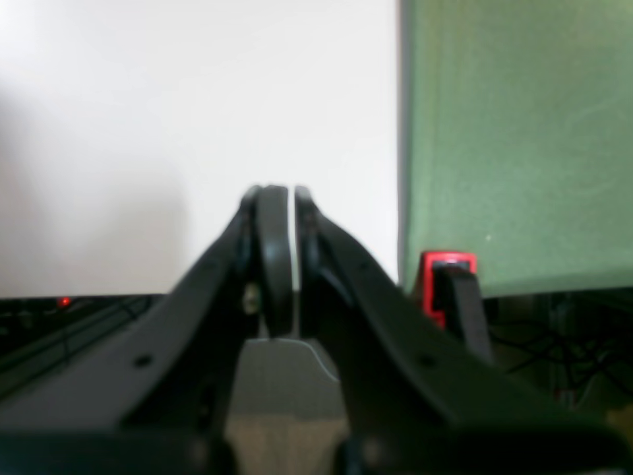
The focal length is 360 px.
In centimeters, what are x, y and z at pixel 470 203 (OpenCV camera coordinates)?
(9.1, -2.0, 22.2)

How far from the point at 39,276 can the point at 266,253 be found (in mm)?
191

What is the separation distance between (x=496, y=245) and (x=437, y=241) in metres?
0.037

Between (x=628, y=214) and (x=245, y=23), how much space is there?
0.257 metres

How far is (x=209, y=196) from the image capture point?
0.690ft

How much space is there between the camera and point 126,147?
0.674ft

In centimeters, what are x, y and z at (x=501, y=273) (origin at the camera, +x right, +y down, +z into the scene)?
(11.1, 2.2, 22.6)

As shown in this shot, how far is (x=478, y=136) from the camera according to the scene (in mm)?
220

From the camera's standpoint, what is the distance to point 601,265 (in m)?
0.233

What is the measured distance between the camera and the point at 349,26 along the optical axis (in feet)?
0.697

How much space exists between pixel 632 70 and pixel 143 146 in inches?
11.70

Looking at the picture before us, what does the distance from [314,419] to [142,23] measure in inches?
39.74

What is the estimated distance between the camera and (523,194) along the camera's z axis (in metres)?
0.225

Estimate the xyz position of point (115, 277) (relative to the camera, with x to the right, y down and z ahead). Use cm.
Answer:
(-12.1, 2.4, 20.8)

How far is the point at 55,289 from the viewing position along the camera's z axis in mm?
206

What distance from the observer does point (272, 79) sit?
0.210 m

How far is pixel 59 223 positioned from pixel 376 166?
19.1 cm

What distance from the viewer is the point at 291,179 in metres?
0.214
